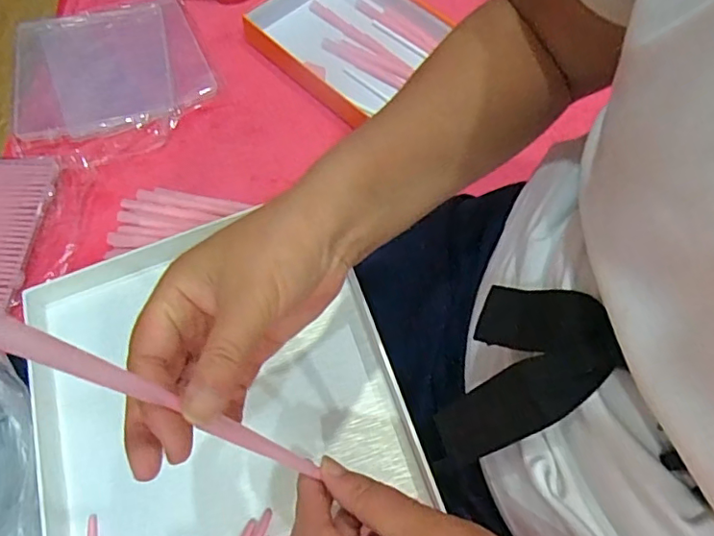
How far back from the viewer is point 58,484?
381 mm

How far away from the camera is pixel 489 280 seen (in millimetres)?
369

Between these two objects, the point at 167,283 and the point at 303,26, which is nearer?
the point at 167,283

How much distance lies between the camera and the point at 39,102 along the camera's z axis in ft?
2.209

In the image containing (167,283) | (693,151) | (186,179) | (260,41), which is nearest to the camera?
(693,151)

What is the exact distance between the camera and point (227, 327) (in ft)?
0.789

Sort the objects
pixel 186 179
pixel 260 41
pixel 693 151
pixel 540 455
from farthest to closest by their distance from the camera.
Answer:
1. pixel 260 41
2. pixel 186 179
3. pixel 540 455
4. pixel 693 151

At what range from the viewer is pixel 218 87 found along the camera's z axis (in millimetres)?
730

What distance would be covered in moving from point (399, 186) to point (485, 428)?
0.132 metres

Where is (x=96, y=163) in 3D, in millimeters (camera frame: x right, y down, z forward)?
(-325, -130, 663)

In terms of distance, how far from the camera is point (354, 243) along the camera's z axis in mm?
286

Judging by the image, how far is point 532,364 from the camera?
10.58 inches

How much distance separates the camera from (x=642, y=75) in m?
0.215

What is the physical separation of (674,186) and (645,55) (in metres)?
0.053

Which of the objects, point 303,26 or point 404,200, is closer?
point 404,200

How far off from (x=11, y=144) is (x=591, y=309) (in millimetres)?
681

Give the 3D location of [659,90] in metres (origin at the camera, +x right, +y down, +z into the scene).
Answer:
(0.103, -0.061, 0.206)

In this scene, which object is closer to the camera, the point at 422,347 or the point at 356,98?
the point at 422,347

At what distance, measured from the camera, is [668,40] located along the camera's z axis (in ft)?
0.673

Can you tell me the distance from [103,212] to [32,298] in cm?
24.3

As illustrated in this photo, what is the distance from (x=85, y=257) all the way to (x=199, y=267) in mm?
402

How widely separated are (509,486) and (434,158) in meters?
0.182

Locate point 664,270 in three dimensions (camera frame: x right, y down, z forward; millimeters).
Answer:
(102, 1, 202)
